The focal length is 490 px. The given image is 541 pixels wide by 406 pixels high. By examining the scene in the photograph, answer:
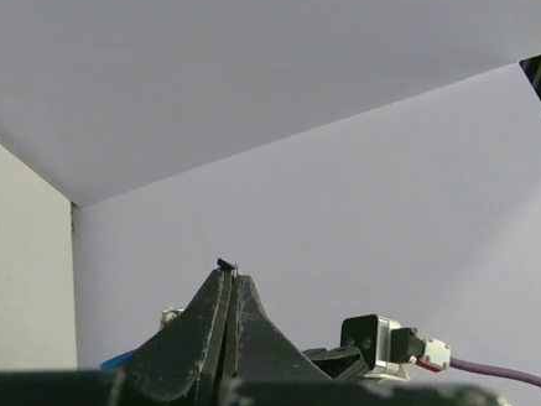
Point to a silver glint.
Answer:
(165, 317)

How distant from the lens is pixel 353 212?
2.972 feet

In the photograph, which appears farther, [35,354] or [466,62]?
[466,62]

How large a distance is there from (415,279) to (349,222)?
0.15 meters

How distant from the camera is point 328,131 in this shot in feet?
3.28

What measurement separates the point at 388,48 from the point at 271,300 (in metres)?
0.48

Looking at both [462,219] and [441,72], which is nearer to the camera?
[462,219]

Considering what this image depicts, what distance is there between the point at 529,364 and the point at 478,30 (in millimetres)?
559

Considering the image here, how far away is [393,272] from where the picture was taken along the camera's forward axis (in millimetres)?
837

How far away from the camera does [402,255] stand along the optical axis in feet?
2.78

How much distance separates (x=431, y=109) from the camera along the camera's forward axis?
3.195 feet

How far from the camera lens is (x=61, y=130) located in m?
0.84

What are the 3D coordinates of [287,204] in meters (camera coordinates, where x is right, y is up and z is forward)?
(0.033, -0.005, 0.940)

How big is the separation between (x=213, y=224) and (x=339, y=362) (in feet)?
2.23

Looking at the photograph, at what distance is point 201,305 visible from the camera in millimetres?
111

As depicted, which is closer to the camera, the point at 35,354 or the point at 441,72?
the point at 35,354

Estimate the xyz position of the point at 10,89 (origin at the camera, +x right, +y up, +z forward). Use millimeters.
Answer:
(-404, 176, 743)

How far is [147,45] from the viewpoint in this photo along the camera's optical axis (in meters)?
0.74
